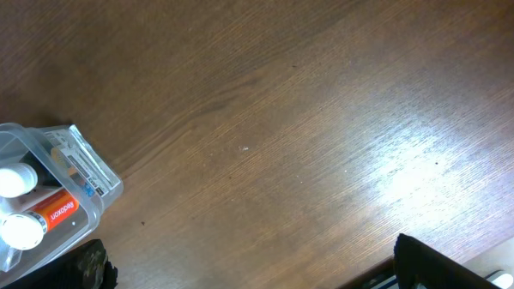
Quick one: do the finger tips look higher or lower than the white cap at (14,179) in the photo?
lower

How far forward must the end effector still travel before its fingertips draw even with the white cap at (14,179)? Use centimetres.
14.7

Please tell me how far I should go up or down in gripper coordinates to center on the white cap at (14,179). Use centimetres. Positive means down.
+5.6

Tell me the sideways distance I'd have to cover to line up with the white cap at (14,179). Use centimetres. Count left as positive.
+20.8

